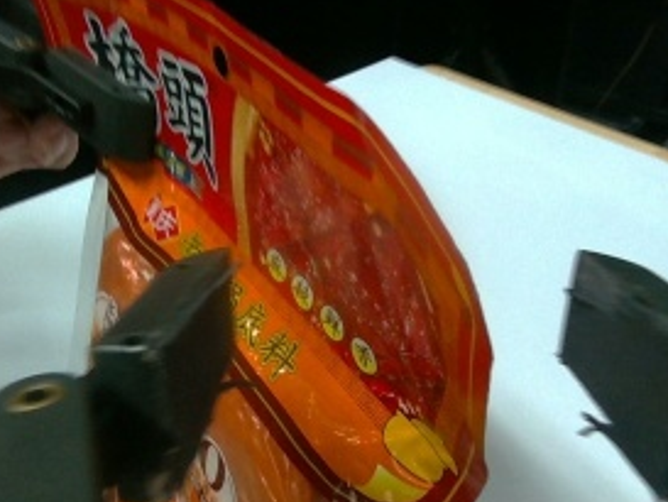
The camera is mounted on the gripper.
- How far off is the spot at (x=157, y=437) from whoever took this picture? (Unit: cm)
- 6.8 cm
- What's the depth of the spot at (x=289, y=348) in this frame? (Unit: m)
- 0.151 m
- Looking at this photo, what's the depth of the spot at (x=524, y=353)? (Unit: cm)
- 29.5 cm
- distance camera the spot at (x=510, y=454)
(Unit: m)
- 0.251 m
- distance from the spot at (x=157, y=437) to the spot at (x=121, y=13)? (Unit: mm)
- 128 mm
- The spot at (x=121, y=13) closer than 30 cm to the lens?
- Yes
